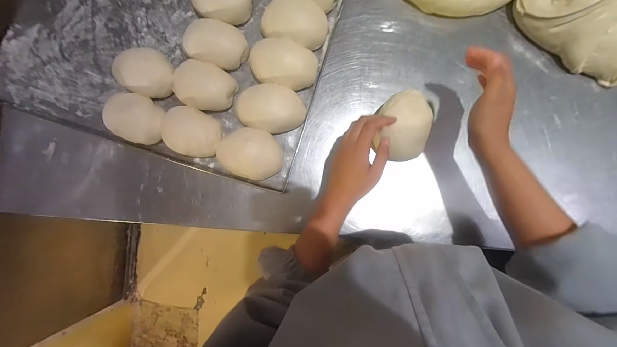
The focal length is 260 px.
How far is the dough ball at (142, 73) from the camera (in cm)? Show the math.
Endpoints: (111, 71), (173, 71)
Actual size ≈ 12.5 cm
Size in the image = 173 - 111 = 62 px
Depth = focal length · actual size / size in the image = 260 · 12.5 / 62 = 52.4 cm
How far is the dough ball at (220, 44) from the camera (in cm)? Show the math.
Endpoints: (184, 32), (248, 54)
Actual size ≈ 13.5 cm
Size in the image = √((248 - 184)² + (54 - 32)²) = 68 px
Depth = focal length · actual size / size in the image = 260 · 13.5 / 68 = 51.6 cm
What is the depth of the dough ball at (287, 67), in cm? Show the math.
Endpoints: (249, 64), (318, 64)
Actual size ≈ 13.2 cm
Size in the image = 318 - 249 = 69 px
Depth = focal length · actual size / size in the image = 260 · 13.2 / 69 = 49.7 cm
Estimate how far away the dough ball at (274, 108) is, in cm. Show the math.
Endpoints: (234, 109), (306, 109)
Actual size ≈ 13.7 cm
Size in the image = 306 - 234 = 72 px
Depth = focal length · actual size / size in the image = 260 · 13.7 / 72 = 49.5 cm
